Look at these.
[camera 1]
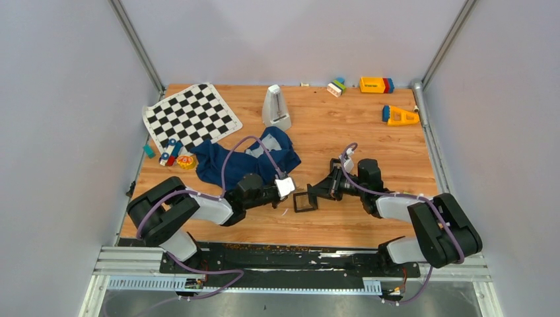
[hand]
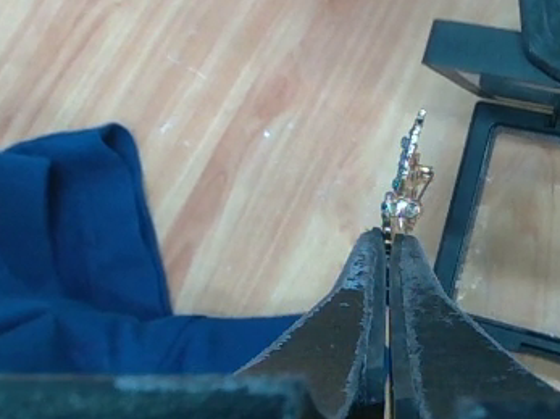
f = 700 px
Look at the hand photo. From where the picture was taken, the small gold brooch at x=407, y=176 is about 153 mm away.
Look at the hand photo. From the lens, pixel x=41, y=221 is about 252 mm away.
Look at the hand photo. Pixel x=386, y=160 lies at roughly 231 mm from the camera.
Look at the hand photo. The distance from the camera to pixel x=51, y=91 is 293 mm.
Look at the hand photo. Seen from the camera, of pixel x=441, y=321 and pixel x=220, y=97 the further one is pixel x=220, y=97.
